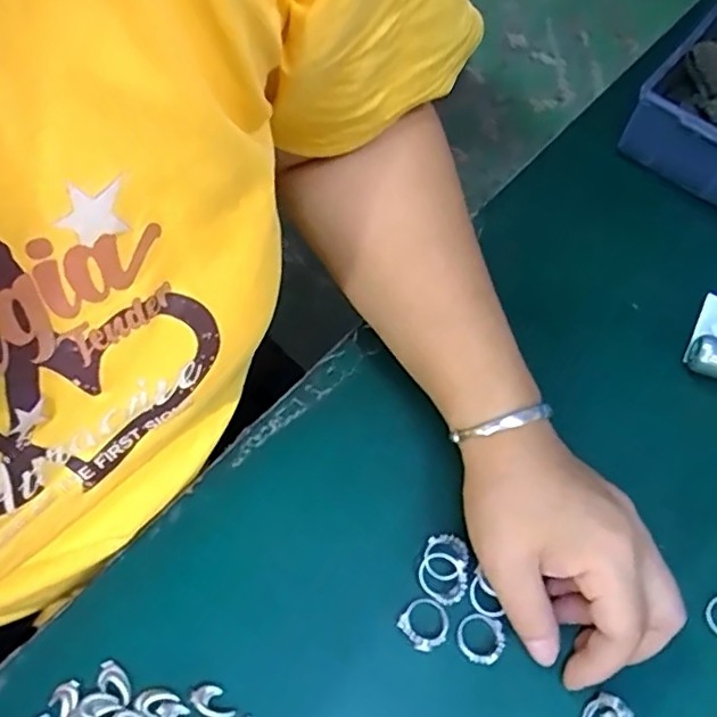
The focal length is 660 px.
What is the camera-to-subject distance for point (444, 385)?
13.04 inches

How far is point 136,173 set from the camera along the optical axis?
0.20 metres

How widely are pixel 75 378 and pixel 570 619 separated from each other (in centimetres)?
24.7

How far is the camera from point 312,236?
34.8cm

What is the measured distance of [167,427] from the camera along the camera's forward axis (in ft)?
0.88

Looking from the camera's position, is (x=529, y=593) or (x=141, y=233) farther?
(x=529, y=593)

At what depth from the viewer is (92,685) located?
0.978 ft

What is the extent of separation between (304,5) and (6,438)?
6.78 inches

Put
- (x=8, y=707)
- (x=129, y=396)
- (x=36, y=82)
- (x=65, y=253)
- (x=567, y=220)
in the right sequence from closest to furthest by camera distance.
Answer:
(x=36, y=82) → (x=65, y=253) → (x=129, y=396) → (x=8, y=707) → (x=567, y=220)

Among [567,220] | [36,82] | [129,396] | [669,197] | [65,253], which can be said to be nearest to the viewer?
[36,82]

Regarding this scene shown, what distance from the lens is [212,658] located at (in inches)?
12.06

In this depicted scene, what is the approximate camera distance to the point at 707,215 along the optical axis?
455 mm

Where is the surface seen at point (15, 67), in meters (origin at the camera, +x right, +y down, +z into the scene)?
(-0.083, -0.071, 0.160)

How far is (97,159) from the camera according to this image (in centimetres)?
18.7

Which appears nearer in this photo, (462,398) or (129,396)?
(129,396)

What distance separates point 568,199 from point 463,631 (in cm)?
38.1

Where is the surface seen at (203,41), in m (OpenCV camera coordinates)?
(-0.043, -0.088, 0.183)

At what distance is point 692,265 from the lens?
49.0 cm

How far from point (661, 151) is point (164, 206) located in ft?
1.22

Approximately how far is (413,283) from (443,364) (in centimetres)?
4.3

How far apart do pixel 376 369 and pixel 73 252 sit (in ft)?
0.68

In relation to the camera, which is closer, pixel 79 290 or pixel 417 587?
pixel 79 290

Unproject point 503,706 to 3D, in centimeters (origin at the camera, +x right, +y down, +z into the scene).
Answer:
(6.7, 16.1, 30.4)
